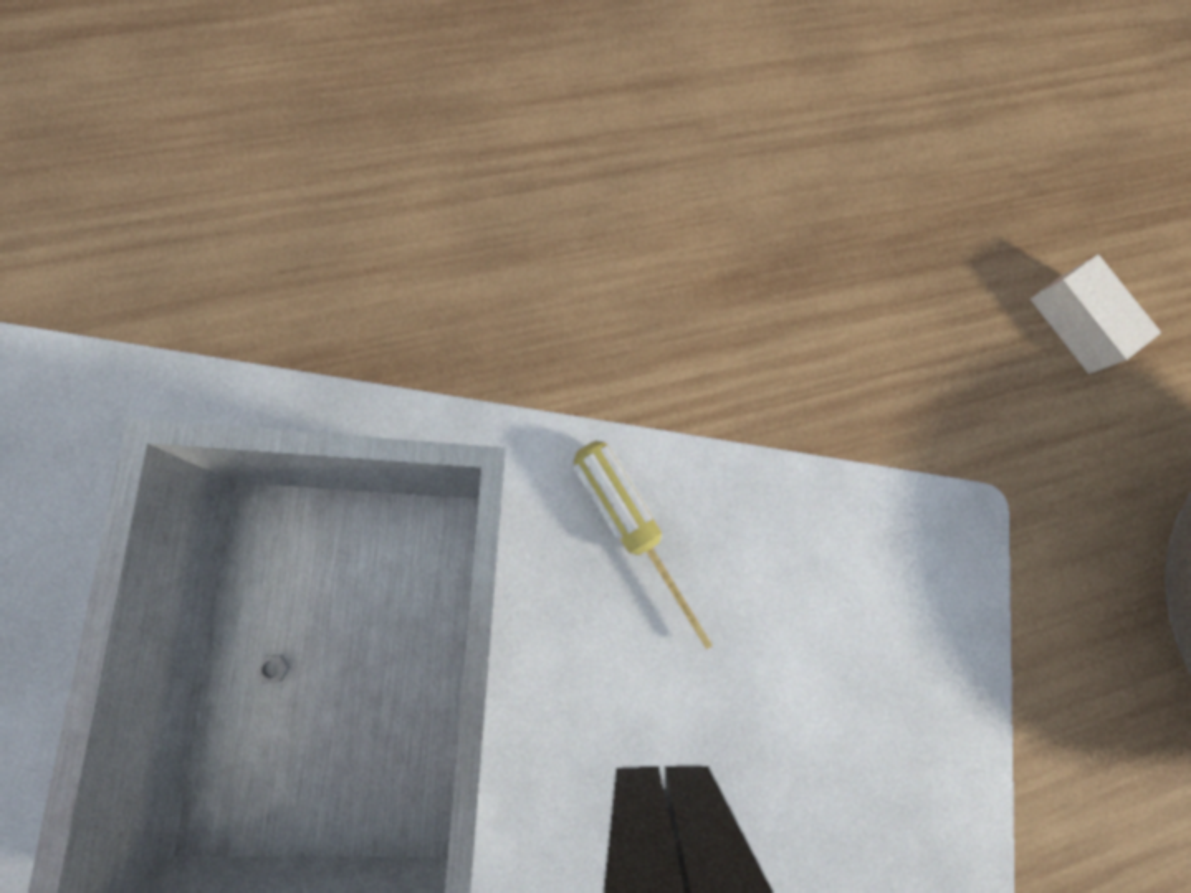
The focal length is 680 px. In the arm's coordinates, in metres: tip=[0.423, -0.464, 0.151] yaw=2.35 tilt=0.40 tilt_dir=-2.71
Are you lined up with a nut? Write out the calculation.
Nut: pixel (265, 675)
Going straight down, the gripper lands at: (561, 670)
Error right in the image ≈ -0.110 m
Error up in the image ≈ 0.003 m
Image right, in the arm's axes = (cos(yaw), sin(yaw)) = (cos(2.35), sin(2.35)) = (-0.703, 0.711)
Image up, in the arm's axes = (-sin(yaw), cos(yaw)) = (-0.711, -0.703)
Move = error right * image right + error up * image up = -0.110 * (-0.703, 0.711) + 0.003 * (-0.711, -0.703) = (0.075, -0.080) m
Goal = tip + move = (0.423, -0.464) + (0.075, -0.080) = (0.498, -0.544) m
Distance to move = sqrt(0.075^2 + (-0.080)^2) = 0.110 m
Lined up (within 0.02 m)? 0.110 >= 0.02, so no
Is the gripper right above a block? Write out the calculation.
Block: pixel (1095, 315)
Going straight down, the gripper lands at: (561, 670)
Error right in the image ≈ 0.254 m
Error up in the image ≈ 0.154 m
Image right, in the arm's axes = (cos(yaw), sin(yaw)) = (cos(2.35), sin(2.35)) = (-0.703, 0.711)
Image up, in the arm's axes = (-sin(yaw), cos(yaw)) = (-0.711, -0.703)
Move = error right * image right + error up * image up = 0.254 * (-0.703, 0.711) + 0.154 * (-0.711, -0.703) = (-0.288, 0.072) m
Goal = tip + move = (0.423, -0.464) + (-0.288, 0.072) = (0.135, -0.392) m
Distance to move = sqrt((-0.288)^2 + 0.072^2) = 0.297 m
Lined up (within 0.02 m)? 0.297 >= 0.02, so no
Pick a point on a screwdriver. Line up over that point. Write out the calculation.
Screwdriver: pixel (627, 515)
Going straight down, the gripper lands at: (561, 670)
Error right in the image ≈ 0.026 m
Error up in the image ≈ 0.060 m
Image right, in the arm's axes = (cos(yaw), sin(yaw)) = (cos(2.35), sin(2.35)) = (-0.703, 0.711)
Image up, in the arm's axes = (-sin(yaw), cos(yaw)) = (-0.711, -0.703)
Move = error right * image right + error up * image up = 0.026 * (-0.703, 0.711) + 0.060 * (-0.711, -0.703) = (-0.061, -0.024) m
Goal = tip + move = (0.423, -0.464) + (-0.061, -0.024) = (0.362, -0.488) m
Distance to move = sqrt((-0.061)^2 + (-0.024)^2) = 0.066 m
Already lined up (within 0.02 m)? 0.066 >= 0.02, so no
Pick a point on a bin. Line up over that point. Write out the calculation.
Bin: pixel (348, 703)
Going straight down, the gripper lands at: (561, 670)
Error right in the image ≈ -0.081 m
Error up in the image ≈ -0.009 m
Image right, in the arm's axes = (cos(yaw), sin(yaw)) = (cos(2.35), sin(2.35)) = (-0.703, 0.711)
Image up, in the arm's axes = (-sin(yaw), cos(yaw)) = (-0.711, -0.703)
Move = error right * image right + error up * image up = -0.081 * (-0.703, 0.711) + (-0.009) * (-0.711, -0.703) = (0.063, -0.051) m
Goal = tip + move = (0.423, -0.464) + (0.063, -0.051) = (0.486, -0.515) m
Distance to move = sqrt(0.063^2 + (-0.051)^2) = 0.081 m
Already lined up (within 0.02 m)? 0.081 >= 0.02, so no
